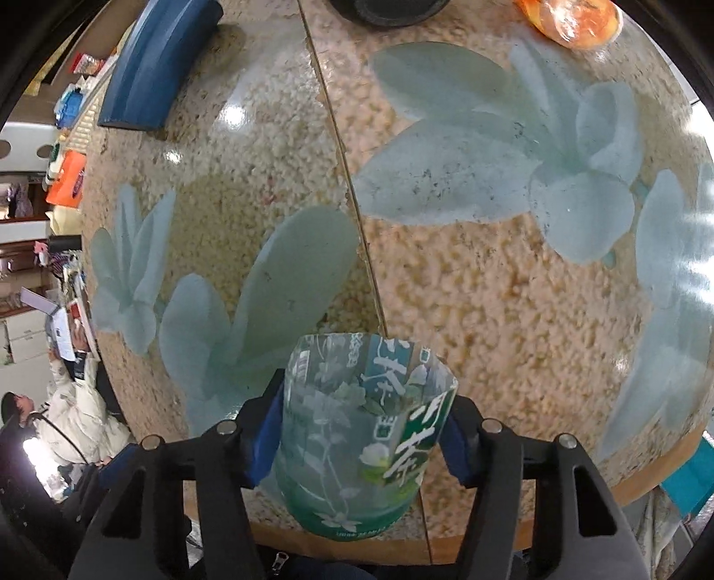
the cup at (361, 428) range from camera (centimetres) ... 7.2
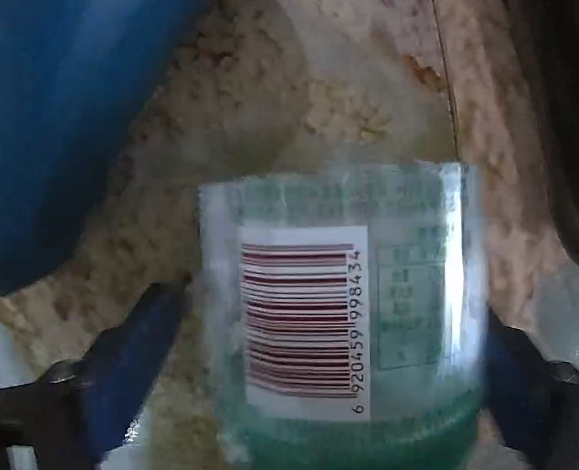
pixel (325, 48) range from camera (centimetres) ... 11.2
